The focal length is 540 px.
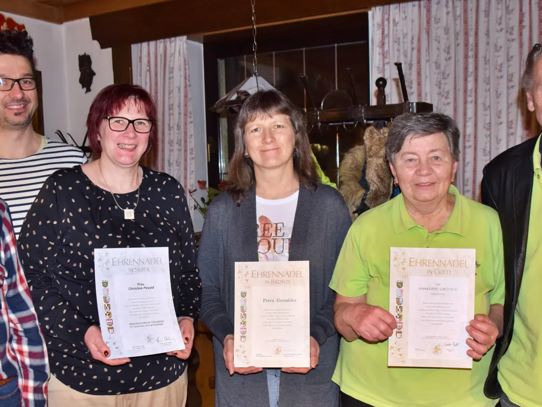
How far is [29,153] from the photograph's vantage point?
234cm

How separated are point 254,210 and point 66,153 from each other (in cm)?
98

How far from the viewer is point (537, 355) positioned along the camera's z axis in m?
1.73

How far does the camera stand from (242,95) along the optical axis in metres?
2.99

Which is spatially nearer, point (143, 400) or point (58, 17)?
point (143, 400)

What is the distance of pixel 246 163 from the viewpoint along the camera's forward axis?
2129mm

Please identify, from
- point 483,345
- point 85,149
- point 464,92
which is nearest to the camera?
point 483,345

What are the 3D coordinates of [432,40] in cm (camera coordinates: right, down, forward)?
(127, -128, 436)

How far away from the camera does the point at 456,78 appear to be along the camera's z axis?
4.33m

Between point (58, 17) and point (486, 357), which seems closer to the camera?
point (486, 357)

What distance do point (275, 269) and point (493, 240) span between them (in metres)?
0.72

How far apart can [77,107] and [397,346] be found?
498 cm

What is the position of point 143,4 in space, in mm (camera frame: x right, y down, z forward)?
(-1235, -1928, 5235)

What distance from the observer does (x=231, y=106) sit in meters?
3.06

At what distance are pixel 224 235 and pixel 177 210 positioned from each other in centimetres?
20

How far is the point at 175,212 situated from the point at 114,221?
0.24m

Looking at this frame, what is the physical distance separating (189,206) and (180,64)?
1420 mm

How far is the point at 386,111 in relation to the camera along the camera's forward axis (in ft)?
8.93

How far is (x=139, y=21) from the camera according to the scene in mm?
5298

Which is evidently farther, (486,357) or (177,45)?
(177,45)

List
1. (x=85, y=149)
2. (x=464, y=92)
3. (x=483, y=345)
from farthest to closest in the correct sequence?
(x=85, y=149) > (x=464, y=92) > (x=483, y=345)

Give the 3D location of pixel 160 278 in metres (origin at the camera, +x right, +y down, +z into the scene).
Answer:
(-0.38, 0.25, 1.84)

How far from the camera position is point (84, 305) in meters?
1.80
